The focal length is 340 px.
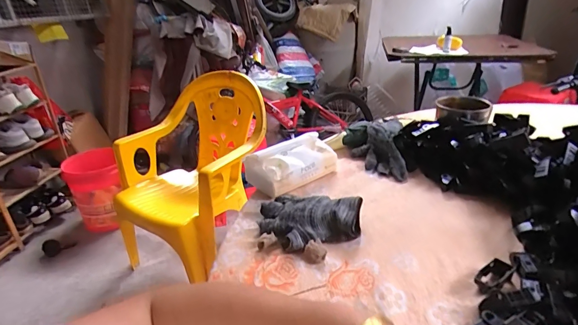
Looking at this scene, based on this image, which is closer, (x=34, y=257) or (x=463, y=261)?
(x=463, y=261)

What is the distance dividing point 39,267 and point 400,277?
5.622 ft

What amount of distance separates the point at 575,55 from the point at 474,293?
8.431 ft

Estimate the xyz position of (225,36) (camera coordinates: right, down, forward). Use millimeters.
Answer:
(-410, -805, 2194)

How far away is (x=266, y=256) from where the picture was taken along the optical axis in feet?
1.42

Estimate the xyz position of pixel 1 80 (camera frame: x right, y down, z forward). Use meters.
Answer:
(-1.141, -0.325, 1.359)

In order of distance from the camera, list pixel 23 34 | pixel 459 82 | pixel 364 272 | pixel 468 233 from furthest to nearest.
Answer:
pixel 459 82 → pixel 23 34 → pixel 468 233 → pixel 364 272

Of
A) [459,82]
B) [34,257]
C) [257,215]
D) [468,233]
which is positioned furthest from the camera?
[459,82]

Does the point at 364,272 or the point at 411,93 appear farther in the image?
the point at 411,93

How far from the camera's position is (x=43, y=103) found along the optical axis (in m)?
1.55

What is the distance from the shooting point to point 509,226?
1.467 ft

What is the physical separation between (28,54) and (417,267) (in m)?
1.54

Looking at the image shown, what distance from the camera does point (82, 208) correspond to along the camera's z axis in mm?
1602

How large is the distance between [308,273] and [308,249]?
29 mm

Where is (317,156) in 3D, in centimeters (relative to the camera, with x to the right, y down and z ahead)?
(5.0, -1.1, 59.9)

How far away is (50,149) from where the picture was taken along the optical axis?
5.673 ft

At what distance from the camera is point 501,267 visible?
37.0 cm

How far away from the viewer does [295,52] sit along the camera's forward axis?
2.79 metres

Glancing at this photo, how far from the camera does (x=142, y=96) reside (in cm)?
209.6

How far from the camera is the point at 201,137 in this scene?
155.4 cm

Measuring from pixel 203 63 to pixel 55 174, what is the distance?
3.380 feet

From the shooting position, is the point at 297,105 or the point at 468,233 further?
the point at 297,105

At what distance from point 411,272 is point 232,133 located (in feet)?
3.88
